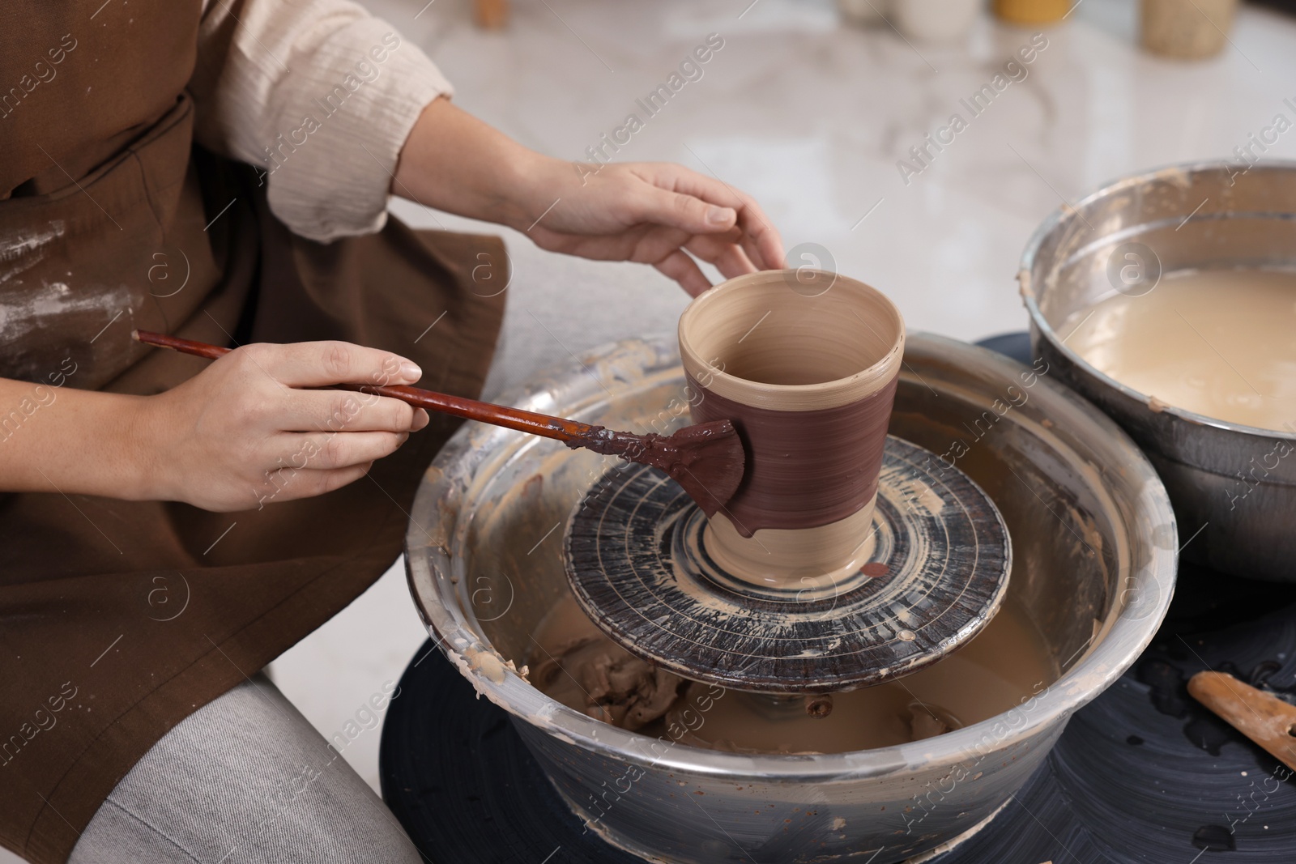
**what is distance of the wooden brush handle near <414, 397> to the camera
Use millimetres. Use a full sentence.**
The distance from the camera to the wooden brush handle near <414, 397> is 703 millimetres.

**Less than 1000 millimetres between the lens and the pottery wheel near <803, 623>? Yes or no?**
yes

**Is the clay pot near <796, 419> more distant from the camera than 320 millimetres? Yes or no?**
yes

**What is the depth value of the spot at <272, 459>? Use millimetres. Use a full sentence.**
The spot at <272, 459> appears at a camera distance of 693 millimetres.

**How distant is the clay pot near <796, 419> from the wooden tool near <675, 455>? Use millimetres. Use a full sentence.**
From the wooden tool near <675, 455> to the clay pot near <796, 419> it is 58 millimetres.

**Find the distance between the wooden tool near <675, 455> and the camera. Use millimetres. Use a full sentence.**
The picture puts the wooden tool near <675, 455> at a depth of 714 millimetres.

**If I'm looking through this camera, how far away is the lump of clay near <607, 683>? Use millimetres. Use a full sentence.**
Measured from the camera, the lump of clay near <607, 683> is 768 millimetres away.

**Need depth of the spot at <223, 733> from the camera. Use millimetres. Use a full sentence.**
From the look of it, the spot at <223, 733> is 704 millimetres from the camera.

